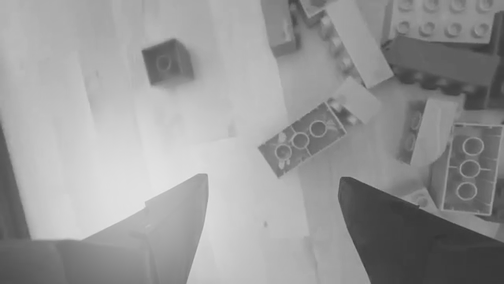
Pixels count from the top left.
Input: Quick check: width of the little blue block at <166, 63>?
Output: Approx. 3.8 cm
